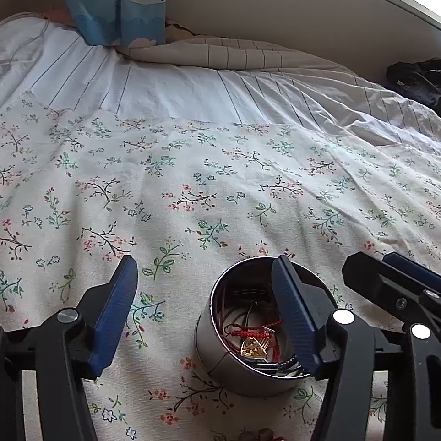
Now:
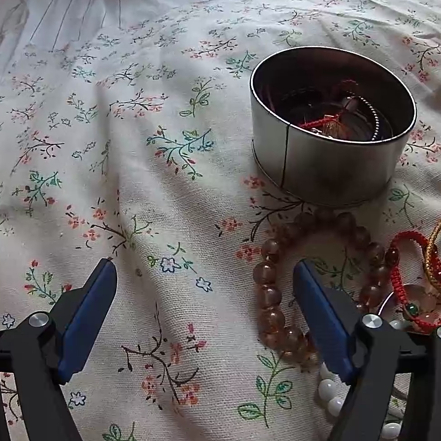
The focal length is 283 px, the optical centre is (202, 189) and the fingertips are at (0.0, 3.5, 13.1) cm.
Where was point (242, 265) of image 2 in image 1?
[162, 425]
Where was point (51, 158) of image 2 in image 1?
[18, 261]
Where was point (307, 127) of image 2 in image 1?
[244, 336]
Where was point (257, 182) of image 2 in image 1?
[190, 364]
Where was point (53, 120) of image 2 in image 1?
[27, 215]
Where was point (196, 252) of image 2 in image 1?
[129, 406]
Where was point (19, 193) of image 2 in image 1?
out of view
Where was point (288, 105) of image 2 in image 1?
[238, 299]
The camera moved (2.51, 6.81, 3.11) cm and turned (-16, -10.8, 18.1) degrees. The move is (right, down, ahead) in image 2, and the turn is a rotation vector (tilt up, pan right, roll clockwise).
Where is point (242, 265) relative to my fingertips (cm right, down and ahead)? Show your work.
In image 1: (162, 425)
Lens distortion: too large to triangulate
Depth by eye ≈ 13.6 cm
Right of the camera ≈ 2.0 cm
Down from the camera ≈ 3.8 cm
Offset = (right, down, depth) − fingertips = (2.0, 3.8, 13.6) − (0.0, 3.5, 13.1) = (2.0, 0.3, 0.5) cm
If I closed now, would that point be between the fingertips? maybe
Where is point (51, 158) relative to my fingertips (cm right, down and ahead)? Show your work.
In image 1: (18, 261)
Lens distortion: too large to triangulate
Depth by eye ≈ 21.4 cm
Right of the camera ≈ -12.7 cm
Down from the camera ≈ -2.6 cm
Offset = (right, down, depth) − fingertips = (-12.7, -2.6, 21.4) − (0.0, 3.5, 13.1) = (-12.7, -6.1, 8.3) cm
If I closed now, would that point be between the fingertips? no
